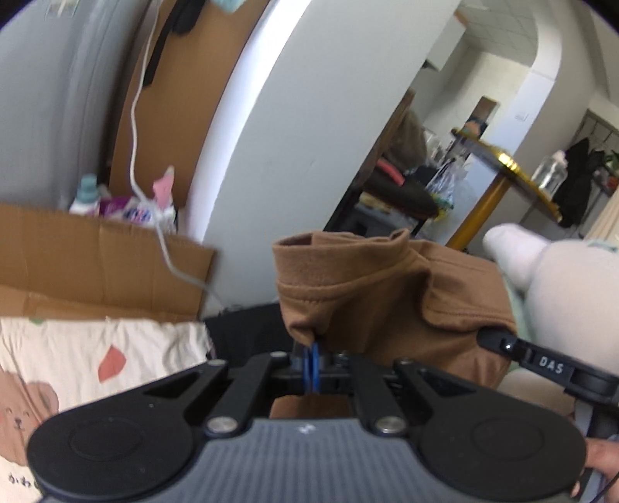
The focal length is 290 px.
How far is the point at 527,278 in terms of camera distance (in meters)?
0.344

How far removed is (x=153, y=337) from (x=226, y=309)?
181 mm

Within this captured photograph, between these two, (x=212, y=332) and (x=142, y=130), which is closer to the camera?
(x=212, y=332)

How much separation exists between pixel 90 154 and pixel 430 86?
142.14 inches

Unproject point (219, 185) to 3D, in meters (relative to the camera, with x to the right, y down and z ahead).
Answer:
(-0.151, -0.146, 0.454)

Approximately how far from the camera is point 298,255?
13.1cm

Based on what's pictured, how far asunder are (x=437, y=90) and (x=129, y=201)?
3729 mm

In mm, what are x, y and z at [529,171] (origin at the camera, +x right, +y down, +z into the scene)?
(1732, -794, 1647)

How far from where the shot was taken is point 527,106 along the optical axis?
137.5cm

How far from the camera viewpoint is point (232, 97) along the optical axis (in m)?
0.508

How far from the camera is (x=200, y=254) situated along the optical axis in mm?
507

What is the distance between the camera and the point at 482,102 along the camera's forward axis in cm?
239.1

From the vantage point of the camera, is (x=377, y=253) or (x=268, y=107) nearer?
(x=377, y=253)

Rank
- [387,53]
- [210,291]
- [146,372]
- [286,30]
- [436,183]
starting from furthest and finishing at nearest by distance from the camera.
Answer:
[436,183], [210,291], [146,372], [387,53], [286,30]

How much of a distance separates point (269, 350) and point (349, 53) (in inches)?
21.20

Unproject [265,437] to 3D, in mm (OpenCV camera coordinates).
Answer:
(-9, 36, 55)

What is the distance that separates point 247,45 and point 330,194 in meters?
0.445

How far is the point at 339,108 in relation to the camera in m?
0.421

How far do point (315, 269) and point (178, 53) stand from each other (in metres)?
0.686

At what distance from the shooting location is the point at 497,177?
925 millimetres

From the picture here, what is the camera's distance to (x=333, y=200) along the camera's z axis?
1.823ft

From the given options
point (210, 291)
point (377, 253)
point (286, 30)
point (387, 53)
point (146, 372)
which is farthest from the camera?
point (210, 291)
